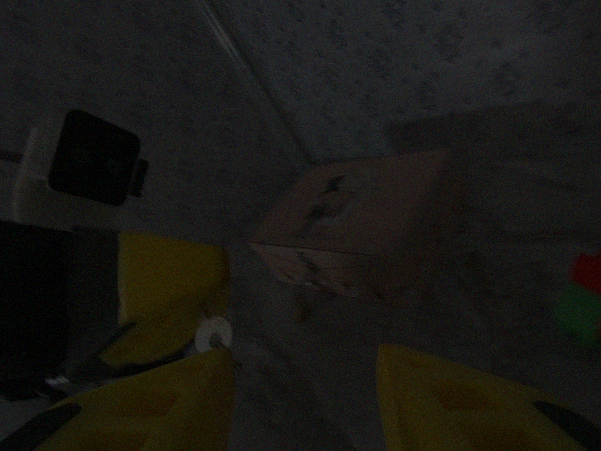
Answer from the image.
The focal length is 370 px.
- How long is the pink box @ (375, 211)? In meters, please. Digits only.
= 0.275
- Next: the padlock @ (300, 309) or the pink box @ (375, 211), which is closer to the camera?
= pink box
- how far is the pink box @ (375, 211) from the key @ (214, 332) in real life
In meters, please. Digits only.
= 0.317
